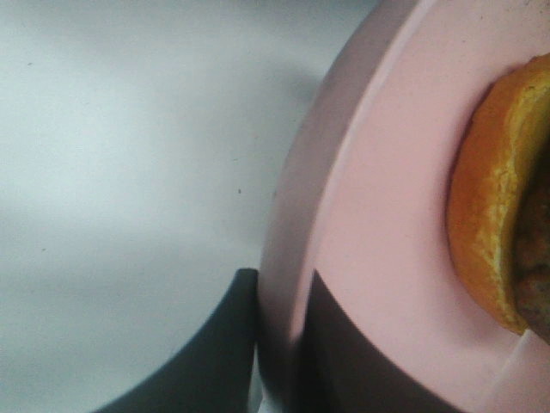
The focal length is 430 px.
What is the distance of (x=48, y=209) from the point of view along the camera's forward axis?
0.594 feet

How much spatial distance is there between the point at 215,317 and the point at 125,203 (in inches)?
4.99

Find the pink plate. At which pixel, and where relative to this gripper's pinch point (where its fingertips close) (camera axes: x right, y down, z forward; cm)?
(378, 215), offset (3.2, -2.3, 1.5)

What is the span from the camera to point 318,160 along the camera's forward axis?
0.292 ft

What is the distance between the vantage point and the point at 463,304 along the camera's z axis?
0.545 ft

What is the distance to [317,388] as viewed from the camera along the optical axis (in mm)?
78

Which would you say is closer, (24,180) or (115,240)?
(24,180)

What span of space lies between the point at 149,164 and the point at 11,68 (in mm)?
66

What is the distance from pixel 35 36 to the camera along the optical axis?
0.544 feet

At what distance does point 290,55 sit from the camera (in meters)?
0.246

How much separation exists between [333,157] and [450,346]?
0.118 meters

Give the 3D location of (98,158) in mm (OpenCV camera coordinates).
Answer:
(-78, -14, 189)

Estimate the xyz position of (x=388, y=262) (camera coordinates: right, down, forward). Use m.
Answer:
(0.037, 0.024, 0.143)

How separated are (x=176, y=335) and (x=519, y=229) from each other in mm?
177

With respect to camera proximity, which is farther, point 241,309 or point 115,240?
point 115,240

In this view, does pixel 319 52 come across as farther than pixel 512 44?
Yes

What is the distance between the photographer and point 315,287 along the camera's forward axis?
0.107m

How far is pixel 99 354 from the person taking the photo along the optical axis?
0.209 metres
